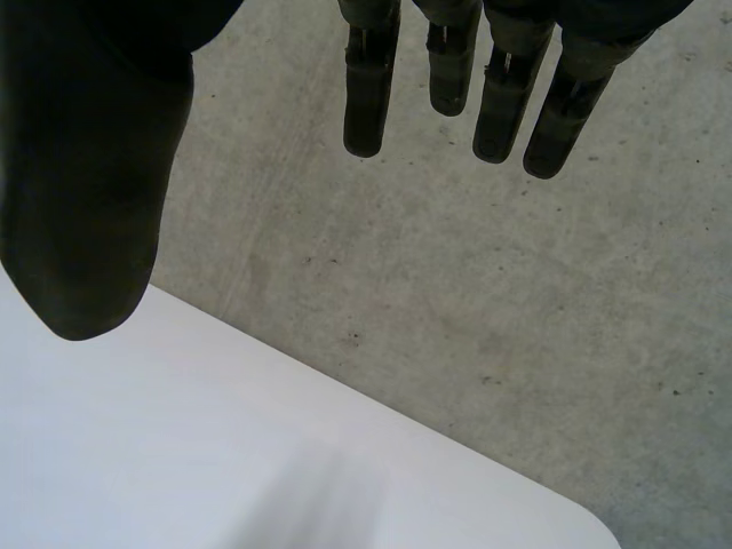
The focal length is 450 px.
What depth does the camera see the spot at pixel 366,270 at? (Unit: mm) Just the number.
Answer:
668
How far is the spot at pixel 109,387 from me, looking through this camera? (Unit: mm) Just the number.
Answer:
495
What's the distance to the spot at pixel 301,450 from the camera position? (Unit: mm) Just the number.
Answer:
531
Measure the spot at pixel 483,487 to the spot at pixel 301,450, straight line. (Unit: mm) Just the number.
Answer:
256
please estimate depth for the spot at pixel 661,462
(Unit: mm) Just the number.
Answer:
623
